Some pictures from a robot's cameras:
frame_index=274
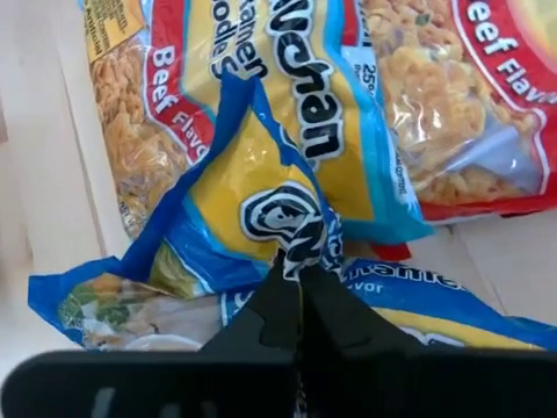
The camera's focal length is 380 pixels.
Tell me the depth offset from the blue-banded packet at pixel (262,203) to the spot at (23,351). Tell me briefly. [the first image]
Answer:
About 7.9 centimeters further away.
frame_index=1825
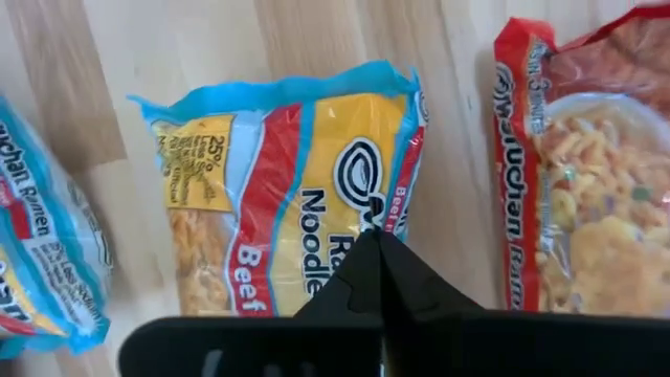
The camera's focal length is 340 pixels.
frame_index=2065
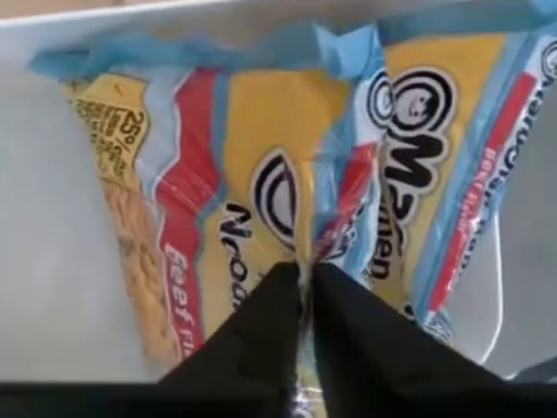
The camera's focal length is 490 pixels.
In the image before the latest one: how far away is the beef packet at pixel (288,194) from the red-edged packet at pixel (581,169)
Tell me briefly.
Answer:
~9.4 centimeters
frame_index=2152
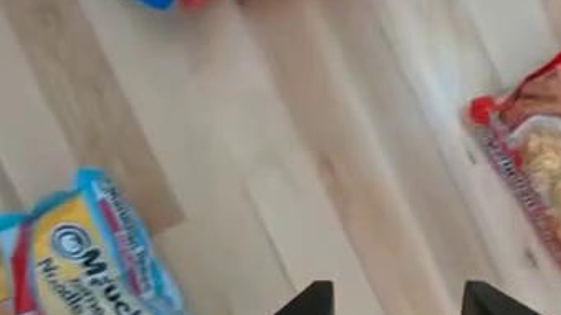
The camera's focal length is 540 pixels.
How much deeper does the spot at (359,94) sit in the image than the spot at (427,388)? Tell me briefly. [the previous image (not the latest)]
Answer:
Estimated 4.7 centimeters.
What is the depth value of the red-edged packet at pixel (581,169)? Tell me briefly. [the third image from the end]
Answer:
10.5 centimeters, roughly.
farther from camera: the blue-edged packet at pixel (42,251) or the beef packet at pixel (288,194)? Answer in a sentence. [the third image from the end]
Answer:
The blue-edged packet lies farther out.
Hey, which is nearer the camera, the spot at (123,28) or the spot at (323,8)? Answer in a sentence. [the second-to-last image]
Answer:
The spot at (123,28) is closest.
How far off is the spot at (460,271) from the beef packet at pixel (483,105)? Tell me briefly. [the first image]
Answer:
roughly 6.1 centimeters
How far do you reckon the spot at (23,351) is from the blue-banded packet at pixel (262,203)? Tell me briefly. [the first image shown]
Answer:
16.8 centimeters or so.
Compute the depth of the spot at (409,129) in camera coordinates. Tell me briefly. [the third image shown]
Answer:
Roughly 13.3 centimeters.
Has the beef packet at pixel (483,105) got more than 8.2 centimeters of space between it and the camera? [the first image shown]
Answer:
yes
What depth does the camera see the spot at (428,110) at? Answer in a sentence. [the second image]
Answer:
It's 14.2 centimeters away.
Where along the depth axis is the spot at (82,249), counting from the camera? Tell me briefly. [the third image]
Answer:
19.7 centimeters from the camera.
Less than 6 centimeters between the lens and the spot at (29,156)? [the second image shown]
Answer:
no
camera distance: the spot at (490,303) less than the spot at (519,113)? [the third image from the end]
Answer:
no
